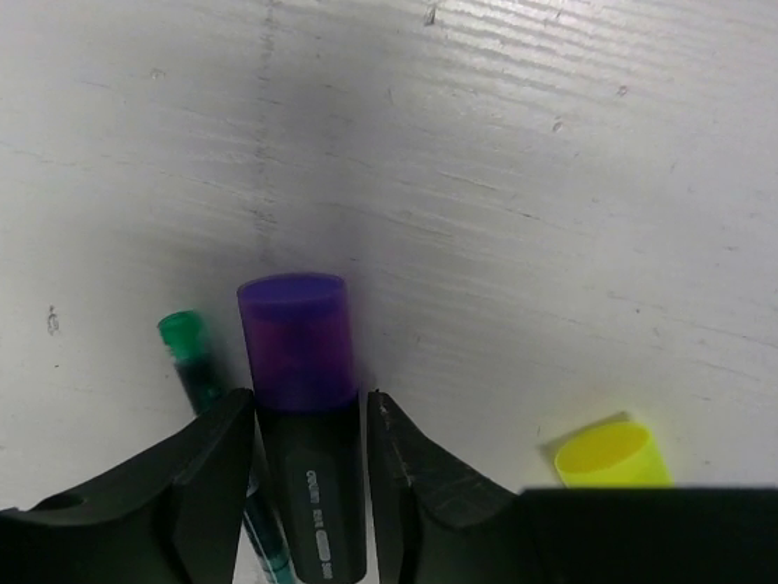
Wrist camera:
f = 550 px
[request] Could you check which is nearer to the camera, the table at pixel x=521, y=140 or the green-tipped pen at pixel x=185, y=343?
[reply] The table.
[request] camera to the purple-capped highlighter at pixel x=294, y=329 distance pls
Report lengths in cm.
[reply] Approx. 12.5 cm.
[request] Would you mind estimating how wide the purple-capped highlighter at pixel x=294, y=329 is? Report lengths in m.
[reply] Approx. 0.025 m.
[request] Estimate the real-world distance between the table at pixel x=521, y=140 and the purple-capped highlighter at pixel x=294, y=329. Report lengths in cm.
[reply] Approx. 6.5 cm.
